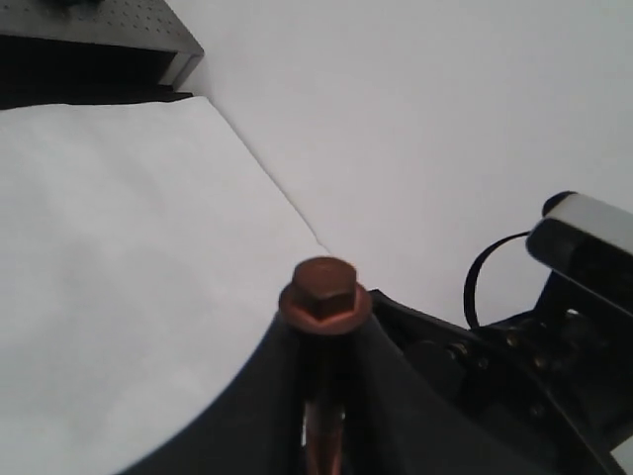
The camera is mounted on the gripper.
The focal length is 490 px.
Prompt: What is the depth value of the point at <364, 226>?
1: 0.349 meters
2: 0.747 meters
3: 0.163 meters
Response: 2

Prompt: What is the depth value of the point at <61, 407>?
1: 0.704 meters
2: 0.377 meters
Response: 2

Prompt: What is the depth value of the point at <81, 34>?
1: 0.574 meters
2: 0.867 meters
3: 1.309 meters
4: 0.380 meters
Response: 1

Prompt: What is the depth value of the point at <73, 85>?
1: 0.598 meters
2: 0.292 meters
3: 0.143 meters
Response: 1

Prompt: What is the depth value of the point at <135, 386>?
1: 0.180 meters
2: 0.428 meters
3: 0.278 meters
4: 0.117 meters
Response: 2

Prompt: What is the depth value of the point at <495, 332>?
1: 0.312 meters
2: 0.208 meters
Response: 2

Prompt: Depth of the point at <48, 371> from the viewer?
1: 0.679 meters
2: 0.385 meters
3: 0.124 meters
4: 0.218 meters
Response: 2

